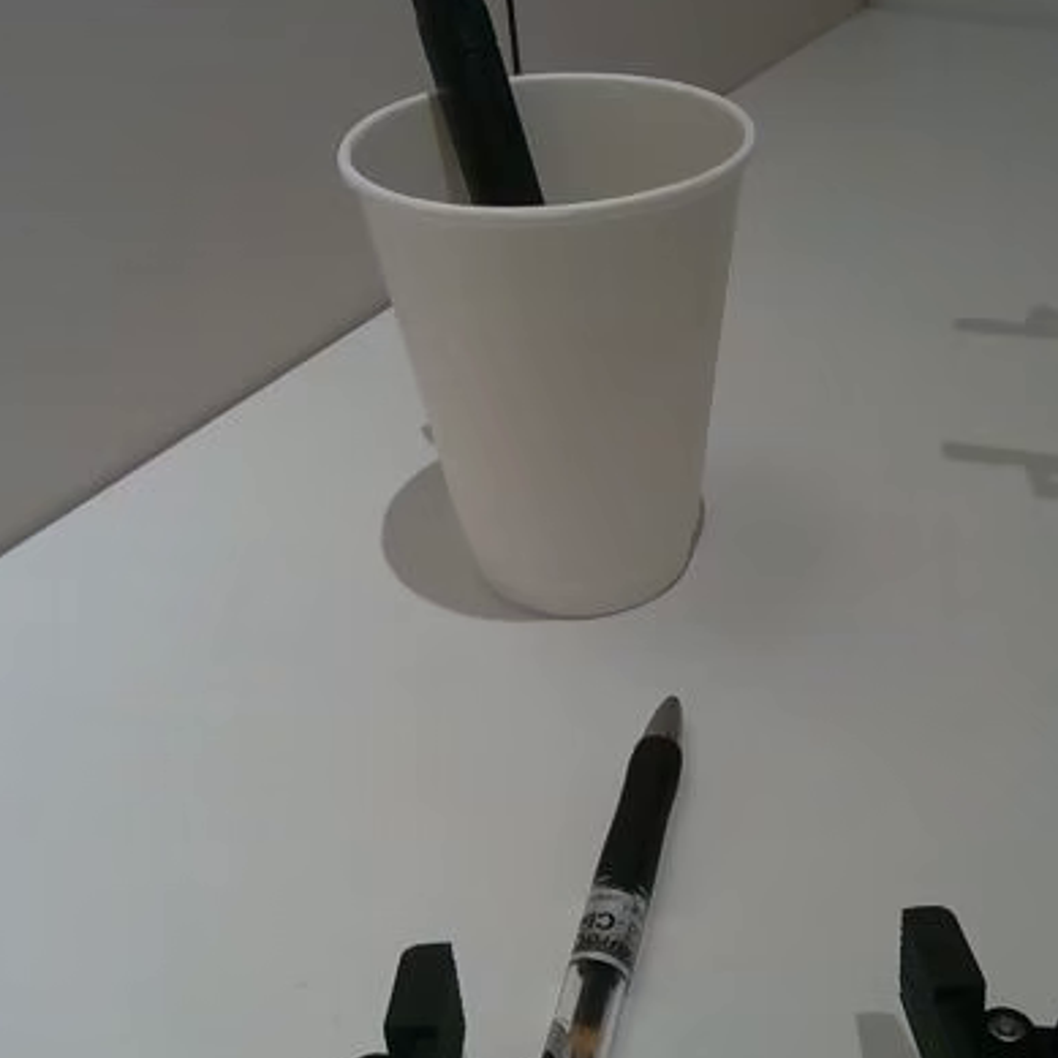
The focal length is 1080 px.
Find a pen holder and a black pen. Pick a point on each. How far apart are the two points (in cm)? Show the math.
Pen holder: pixel (558, 322), depth ≈ 21.5 cm
Black pen: pixel (455, 25), depth ≈ 23.8 cm
Gap across the image ≈ 7.7 cm
Depth gap = 23.8 - 21.5 = 2.3 cm
Straight-line distance = √(gap across the image² + depth gap²) = √(7.7² + 2.3²) = 8.0 cm
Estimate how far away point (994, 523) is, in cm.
31.1
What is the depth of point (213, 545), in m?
0.315
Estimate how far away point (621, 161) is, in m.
0.266
